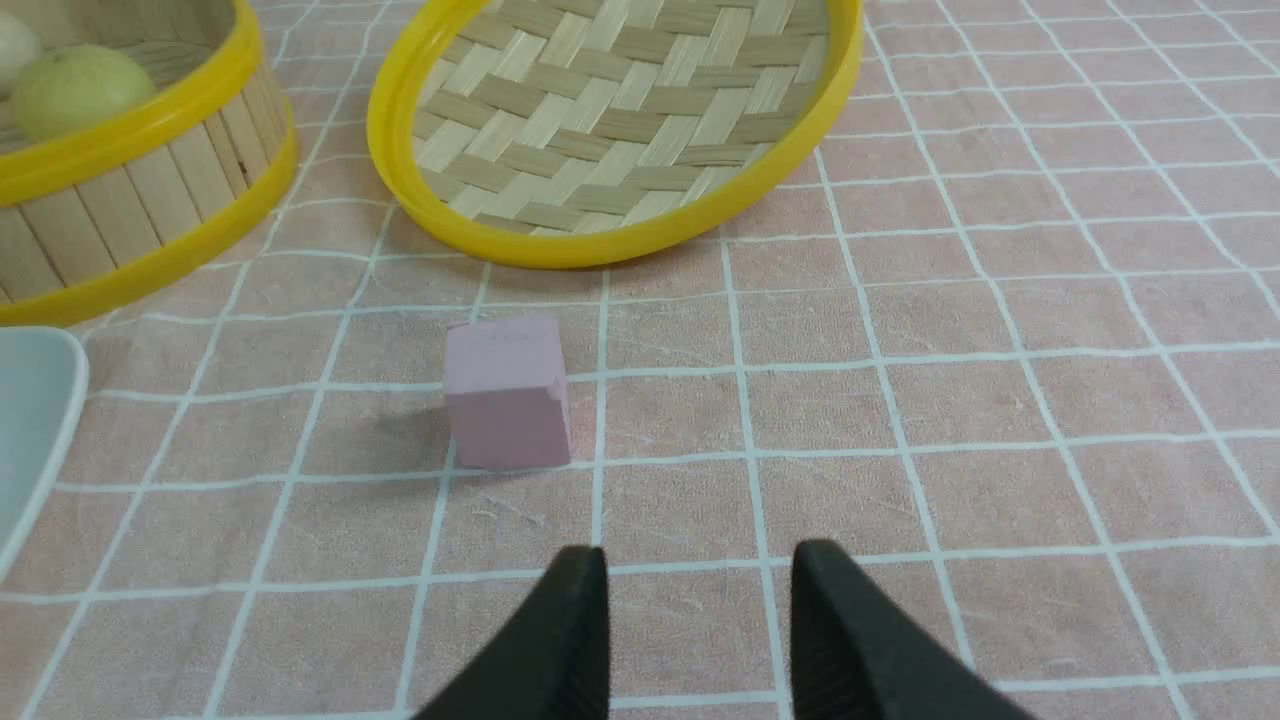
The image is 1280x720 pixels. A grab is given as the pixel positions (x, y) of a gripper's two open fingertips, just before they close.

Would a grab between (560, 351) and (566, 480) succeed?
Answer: Yes

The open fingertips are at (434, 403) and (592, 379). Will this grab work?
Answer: Yes

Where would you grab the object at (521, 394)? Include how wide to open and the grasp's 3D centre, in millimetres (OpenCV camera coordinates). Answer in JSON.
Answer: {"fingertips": [[426, 422], [605, 408]], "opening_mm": 58, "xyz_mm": [-46, 13, 295]}

